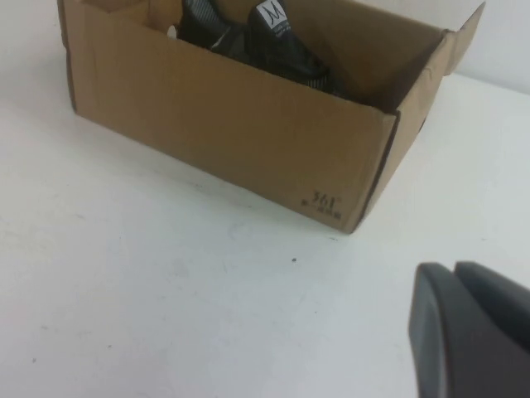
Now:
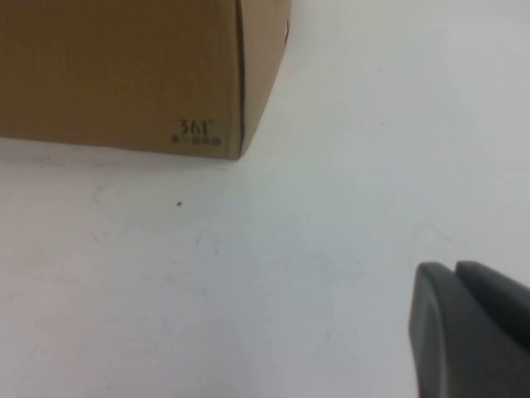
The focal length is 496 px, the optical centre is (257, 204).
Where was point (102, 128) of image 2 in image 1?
[249, 175]
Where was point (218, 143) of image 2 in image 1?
[338, 217]
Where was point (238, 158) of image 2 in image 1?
[349, 233]
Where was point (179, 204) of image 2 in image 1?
[294, 259]
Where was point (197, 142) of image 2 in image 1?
[321, 210]
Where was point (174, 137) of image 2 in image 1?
[304, 201]
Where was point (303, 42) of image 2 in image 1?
[433, 136]
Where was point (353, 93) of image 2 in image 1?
[465, 201]
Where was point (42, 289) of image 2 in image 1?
[181, 298]
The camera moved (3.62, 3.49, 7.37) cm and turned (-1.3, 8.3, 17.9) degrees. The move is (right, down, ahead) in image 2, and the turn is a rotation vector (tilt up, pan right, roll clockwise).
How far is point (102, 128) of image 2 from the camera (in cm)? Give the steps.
Match in image 1: (249, 175)
Lens distortion: small
With the camera's turn undone = (249, 175) rotated by (1.3, -8.3, -17.9) degrees = (167, 179)
Shift in x = 167 − 102 = 65 px
Pixels from centre = 167 − 257 = -90 px
Depth = (focal length × move right − pixels from centre × move ahead) ÷ shift = (496 × 3.62 − (-90) × 7.37) ÷ 65 = (1795.52 − (-663.3)) ÷ 65 = 2458.82 ÷ 65 = 37.8 cm
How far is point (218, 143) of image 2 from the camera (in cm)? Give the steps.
Match in image 1: (338, 217)
Lens distortion: small
With the camera's turn undone = (338, 217) rotated by (1.3, -8.3, -17.9) degrees = (265, 192)
Shift in y = 192 − 143 = 49 px
Pixels from centre = 192 − 204 = -12 px
Depth = (focal length × move down − pixels from centre × move ahead) ÷ shift = (496 × 3.49 − (-12) × 7.37) ÷ 49 = (1731.04 − (-88.44)) ÷ 49 = 1819.48 ÷ 49 = 37.1 cm
